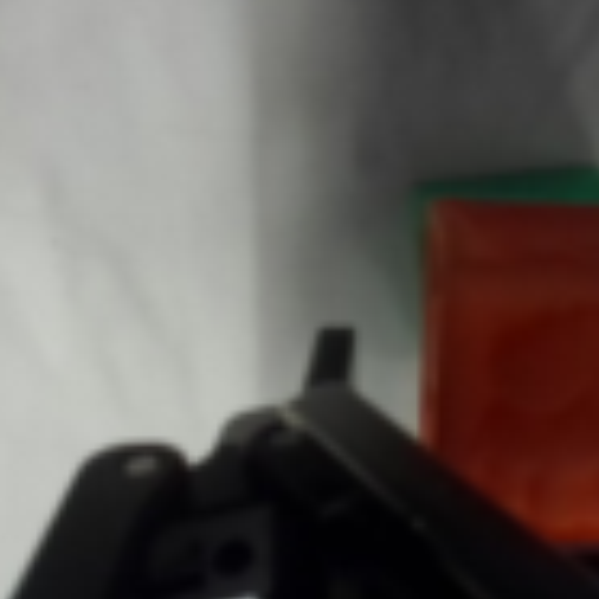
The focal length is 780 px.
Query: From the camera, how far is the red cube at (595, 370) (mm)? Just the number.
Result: 120
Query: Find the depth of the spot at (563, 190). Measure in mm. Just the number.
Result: 197
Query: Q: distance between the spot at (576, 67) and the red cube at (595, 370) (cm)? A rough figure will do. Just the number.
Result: 11
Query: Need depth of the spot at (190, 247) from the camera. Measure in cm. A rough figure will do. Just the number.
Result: 23
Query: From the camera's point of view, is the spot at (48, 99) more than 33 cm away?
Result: no
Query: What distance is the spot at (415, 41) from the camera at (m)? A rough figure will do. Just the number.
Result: 0.20
